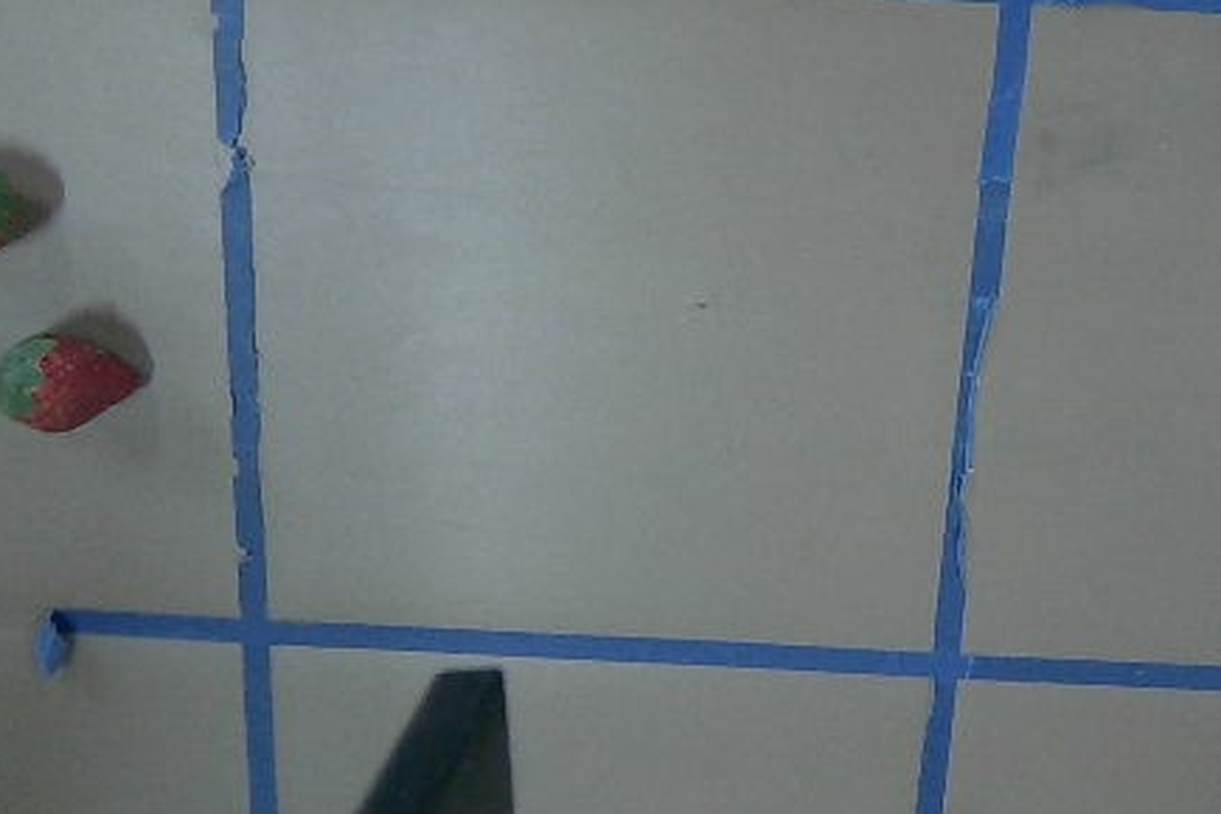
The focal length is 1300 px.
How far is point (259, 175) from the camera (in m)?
0.41
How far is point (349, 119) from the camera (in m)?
0.41
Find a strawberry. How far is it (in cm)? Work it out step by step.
Position in the image: (54, 380)
Endpoints: (70, 338), (70, 428)
Span in pixels = 428 - 338 = 90 px
Physical span: about 2.8 cm
Depth = focal length * physical span / span in pixels = 1300 * 2.8 / 90 = 40.4 cm
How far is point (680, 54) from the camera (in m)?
0.41
